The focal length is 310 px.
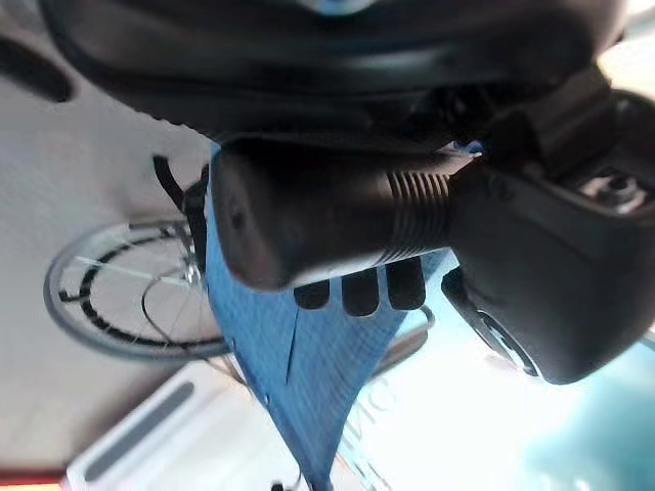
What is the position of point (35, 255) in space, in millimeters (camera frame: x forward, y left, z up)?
(674, 676, 0)

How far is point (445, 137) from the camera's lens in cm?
7.6

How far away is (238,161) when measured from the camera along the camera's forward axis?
68 mm

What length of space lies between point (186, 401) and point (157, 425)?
0.135m

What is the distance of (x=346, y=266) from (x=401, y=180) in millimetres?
25

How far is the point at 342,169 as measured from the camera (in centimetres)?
6.8

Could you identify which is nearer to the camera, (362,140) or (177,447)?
(362,140)

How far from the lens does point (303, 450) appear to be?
0.249 m

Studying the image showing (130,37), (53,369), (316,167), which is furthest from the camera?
(53,369)

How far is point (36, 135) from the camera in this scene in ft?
1.892

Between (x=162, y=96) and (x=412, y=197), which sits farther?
(x=412, y=197)

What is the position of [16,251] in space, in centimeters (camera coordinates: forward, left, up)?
(64.5, 69.0, 0.8)

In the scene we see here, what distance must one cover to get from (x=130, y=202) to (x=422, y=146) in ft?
2.839

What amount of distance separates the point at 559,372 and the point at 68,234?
92.2 cm

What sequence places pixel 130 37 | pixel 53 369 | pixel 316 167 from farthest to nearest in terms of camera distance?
pixel 53 369 > pixel 316 167 > pixel 130 37

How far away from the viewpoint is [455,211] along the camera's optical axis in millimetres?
76

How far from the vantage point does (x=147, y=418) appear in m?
1.027

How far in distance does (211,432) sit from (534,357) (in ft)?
4.263

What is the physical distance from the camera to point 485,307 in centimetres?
8.0

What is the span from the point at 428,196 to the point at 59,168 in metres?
0.831

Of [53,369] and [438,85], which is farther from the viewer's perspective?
[53,369]

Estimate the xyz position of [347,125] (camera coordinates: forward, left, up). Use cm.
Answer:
(6.4, -0.1, 2.7)

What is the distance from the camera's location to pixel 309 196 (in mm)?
65
